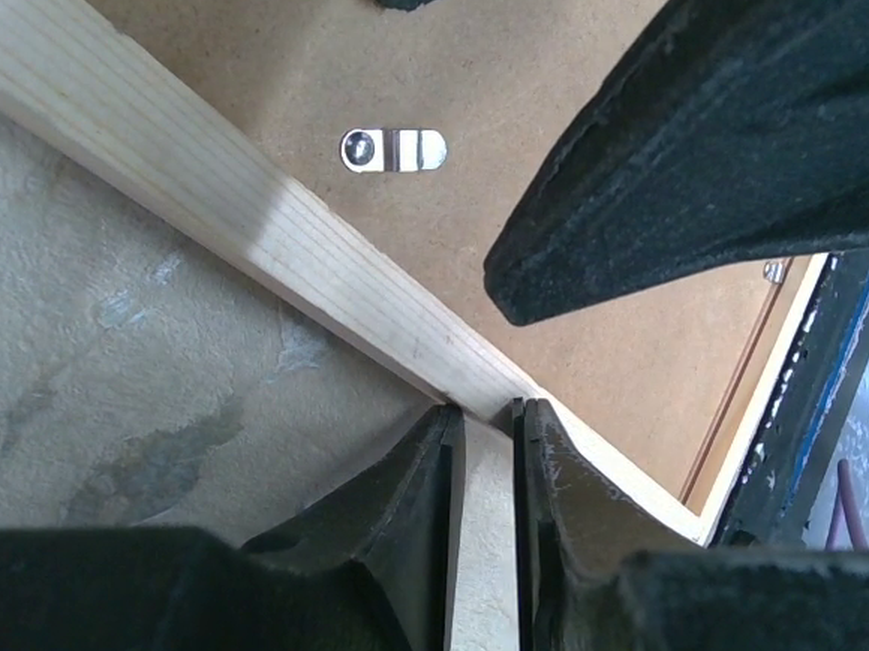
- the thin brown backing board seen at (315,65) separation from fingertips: 3 in.
